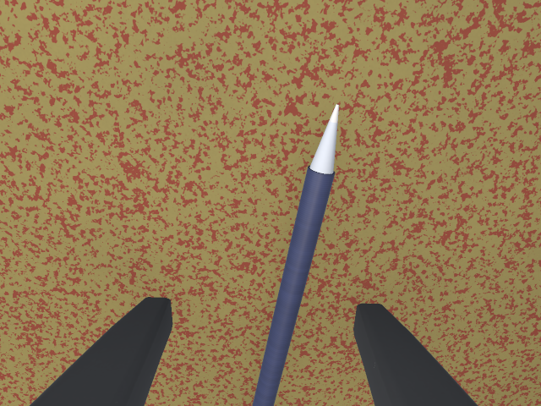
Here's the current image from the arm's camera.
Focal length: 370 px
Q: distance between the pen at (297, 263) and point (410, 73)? ~6.2 centimetres
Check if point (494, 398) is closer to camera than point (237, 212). no
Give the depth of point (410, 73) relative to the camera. ~10.0 centimetres
